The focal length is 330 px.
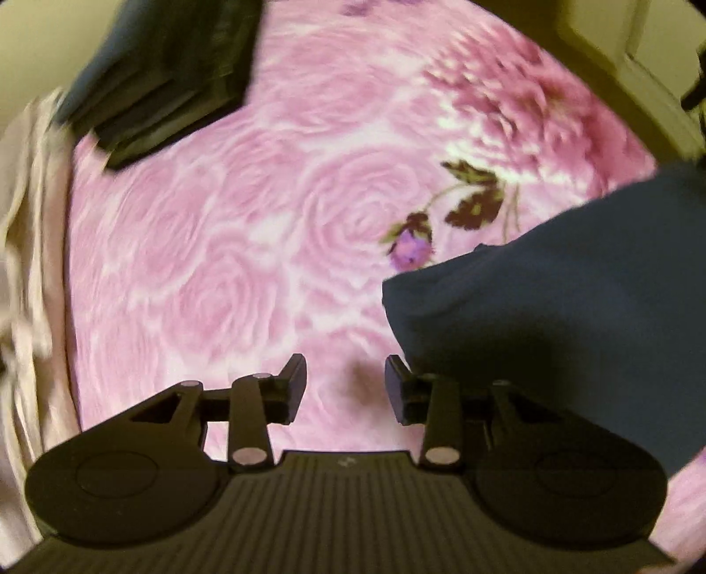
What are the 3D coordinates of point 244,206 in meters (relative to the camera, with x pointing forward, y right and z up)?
(0.297, -0.101, 0.074)

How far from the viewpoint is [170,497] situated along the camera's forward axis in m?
0.04

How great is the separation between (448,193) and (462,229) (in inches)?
1.28

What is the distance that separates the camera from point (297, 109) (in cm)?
30.8

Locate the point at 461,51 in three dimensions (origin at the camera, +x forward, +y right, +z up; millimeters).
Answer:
(270, 120, 249)

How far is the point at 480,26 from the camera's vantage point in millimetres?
272

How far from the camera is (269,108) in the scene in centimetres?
32.2

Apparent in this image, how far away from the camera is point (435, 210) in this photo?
0.792ft

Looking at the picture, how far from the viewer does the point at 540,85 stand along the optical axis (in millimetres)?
238

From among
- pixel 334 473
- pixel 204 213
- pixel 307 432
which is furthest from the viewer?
pixel 204 213

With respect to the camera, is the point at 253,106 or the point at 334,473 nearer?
the point at 334,473

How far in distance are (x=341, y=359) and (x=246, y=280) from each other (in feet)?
0.36

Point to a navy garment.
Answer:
[551,318]

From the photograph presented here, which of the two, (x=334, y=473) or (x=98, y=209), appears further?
(x=98, y=209)

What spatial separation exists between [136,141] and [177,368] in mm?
315

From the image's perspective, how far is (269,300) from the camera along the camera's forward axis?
0.27 metres

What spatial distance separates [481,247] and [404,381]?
154 mm

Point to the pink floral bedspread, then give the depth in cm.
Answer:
(264,220), 28.5 cm

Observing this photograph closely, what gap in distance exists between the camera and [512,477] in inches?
2.01
